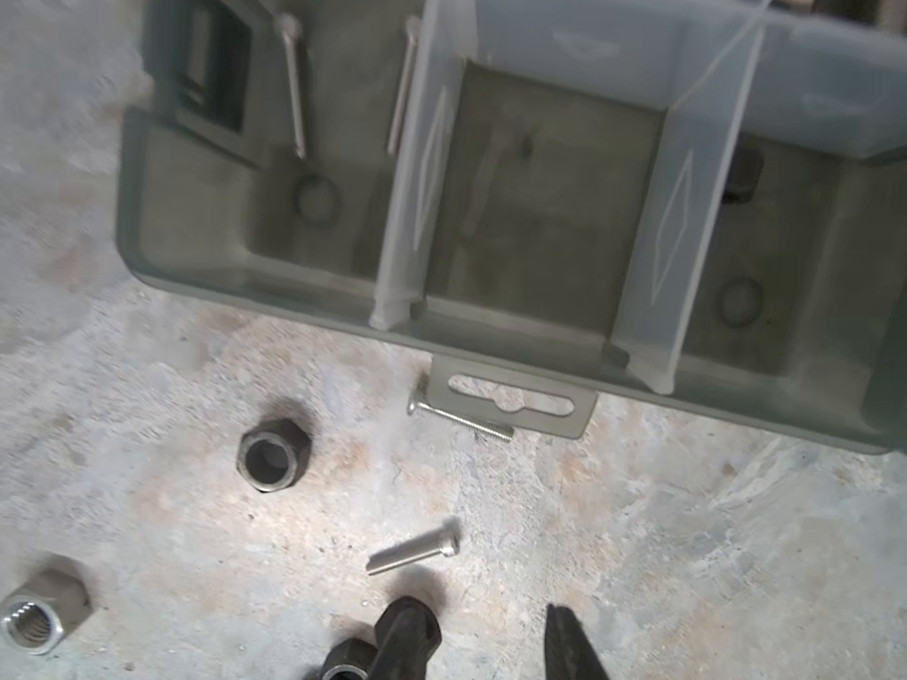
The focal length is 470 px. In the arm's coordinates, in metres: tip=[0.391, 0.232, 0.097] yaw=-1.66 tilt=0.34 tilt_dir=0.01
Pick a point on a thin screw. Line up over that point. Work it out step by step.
Thin screw: at (440, 540)
Going straight down, the gripper lands at: (487, 482)
Gap right in the picture ≈ -0.017 m
Gap up in the picture ≈ -0.021 m
Picture right, in the arm's axes = (cos(yaw), sin(yaw)) = (cos(-1.66), sin(-1.66)) = (-0.089, -0.996)
Picture up, in the arm's axes = (-sin(yaw), cos(yaw)) = (0.996, -0.089)
Move = gap right × picture right + gap up × picture up = -0.017 × (-0.089, -0.996) + (-0.021) × (0.996, -0.089) = (-0.019, 0.019) m
Target = tip + move = (0.391, 0.232) + (-0.019, 0.019) = (0.372, 0.251) m
Distance to move = √((-0.019)² + 0.019²) = 0.027 m
Already lined up (within 0.02 m)? 0.027 ≥ 0.02, so no
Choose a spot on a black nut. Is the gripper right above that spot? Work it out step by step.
Black nut: at (271, 455)
Going straight down, the gripper lands at: (487, 482)
Gap right in the picture ≈ -0.073 m
Gap up in the picture ≈ 0.013 m
Picture right, in the arm's axes = (cos(yaw), sin(yaw)) = (cos(-1.66), sin(-1.66)) = (-0.089, -0.996)
Picture up, in the arm's axes = (-sin(yaw), cos(yaw)) = (0.996, -0.089)
Move = gap right × picture right + gap up × picture up = -0.073 × (-0.089, -0.996) + 0.013 × (0.996, -0.089) = (0.019, 0.072) m
Target = tip + move = (0.391, 0.232) + (0.019, 0.072) = (0.410, 0.304) m
Distance to move = √(0.019² + 0.072²) = 0.074 m
Lined up (within 0.02 m)? 0.074 ≥ 0.02, so no
